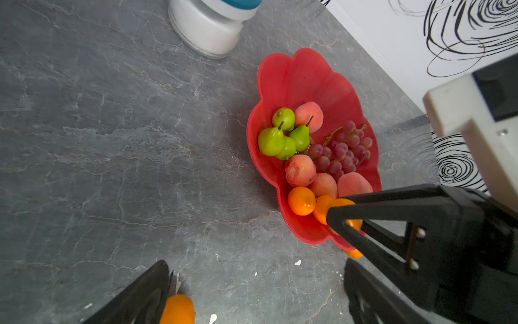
Does the left half of the photo contain more or less of the loose orange ball at (178, 310) than the right half?
Answer:
More
In standard image coordinates, is the x value of the loose orange ball at (178, 310) less than half the image width?
Answer:
Yes
